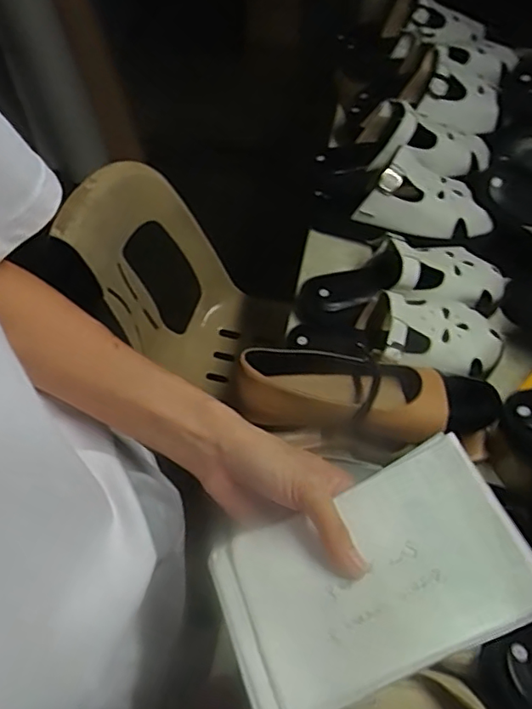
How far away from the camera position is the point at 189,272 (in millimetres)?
1099

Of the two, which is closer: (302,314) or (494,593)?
(494,593)

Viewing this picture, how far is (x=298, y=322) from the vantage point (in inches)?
28.15

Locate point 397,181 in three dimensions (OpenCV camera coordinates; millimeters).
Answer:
(172, -227, 737)

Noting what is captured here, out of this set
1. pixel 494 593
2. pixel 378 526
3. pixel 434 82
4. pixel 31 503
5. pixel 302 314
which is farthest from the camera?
pixel 434 82

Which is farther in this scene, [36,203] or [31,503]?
[36,203]

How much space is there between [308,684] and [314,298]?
0.48 meters

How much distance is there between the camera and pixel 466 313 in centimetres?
67.8

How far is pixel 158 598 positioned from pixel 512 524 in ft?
0.90

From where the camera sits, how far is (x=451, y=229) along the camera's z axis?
2.484ft

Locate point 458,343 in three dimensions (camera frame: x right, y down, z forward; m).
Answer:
(0.222, -0.013, 0.648)

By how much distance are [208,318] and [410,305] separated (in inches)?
22.78

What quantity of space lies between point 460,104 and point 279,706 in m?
0.88

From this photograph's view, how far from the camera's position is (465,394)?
23.46 inches

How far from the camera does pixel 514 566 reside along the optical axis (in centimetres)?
31.1

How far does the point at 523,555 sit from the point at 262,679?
0.16 m

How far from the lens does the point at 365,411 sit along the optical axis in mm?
557

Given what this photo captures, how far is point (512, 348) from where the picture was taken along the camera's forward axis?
0.73m

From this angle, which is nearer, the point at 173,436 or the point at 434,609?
the point at 434,609

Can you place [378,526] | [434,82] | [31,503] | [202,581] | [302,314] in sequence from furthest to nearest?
1. [434,82]
2. [302,314]
3. [202,581]
4. [378,526]
5. [31,503]

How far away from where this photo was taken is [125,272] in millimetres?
919

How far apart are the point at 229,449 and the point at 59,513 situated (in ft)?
0.34

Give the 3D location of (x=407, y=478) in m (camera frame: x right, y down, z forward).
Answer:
(0.088, 0.077, 0.348)
